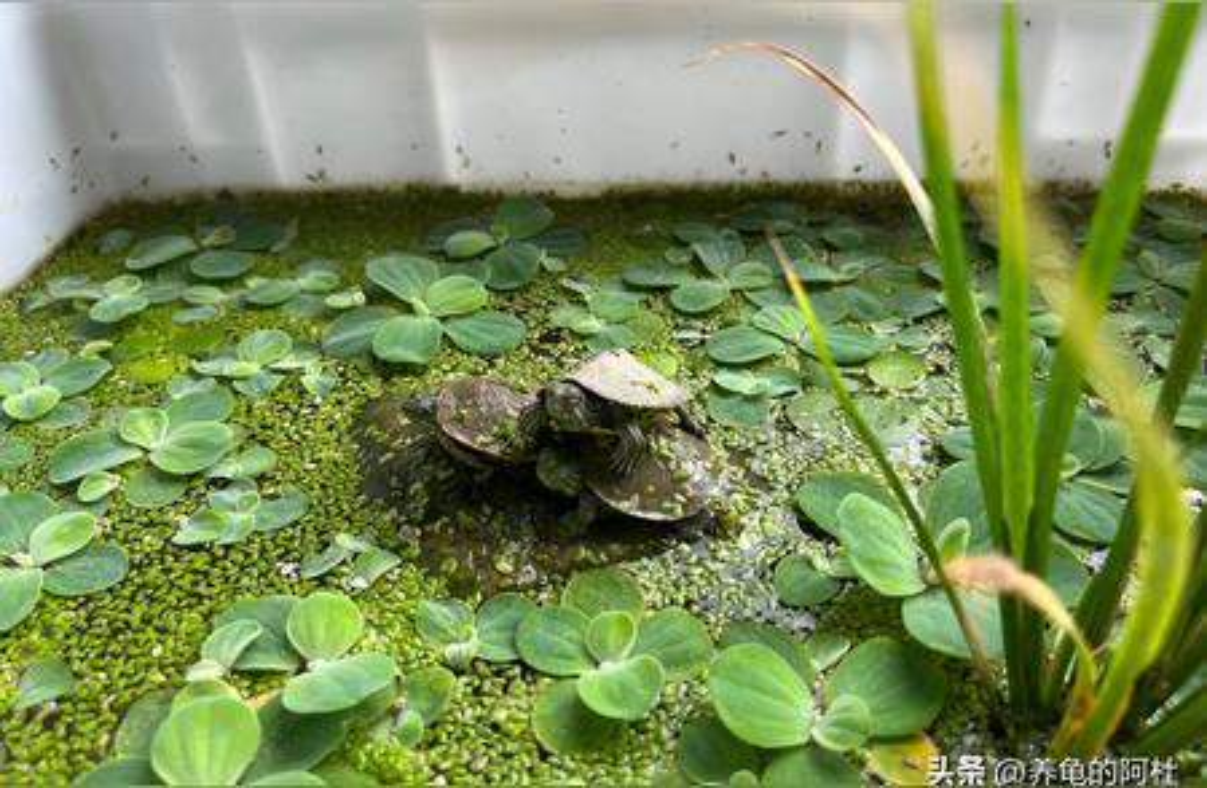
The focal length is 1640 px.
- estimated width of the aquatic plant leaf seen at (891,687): 2.5 centimeters
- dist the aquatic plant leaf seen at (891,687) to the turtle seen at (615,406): 10.7 centimeters
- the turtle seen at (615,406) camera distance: 45.8 centimeters
